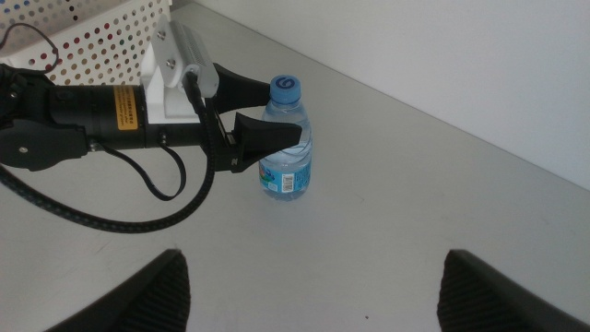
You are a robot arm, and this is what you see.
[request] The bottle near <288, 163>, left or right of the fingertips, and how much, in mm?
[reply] left by 15
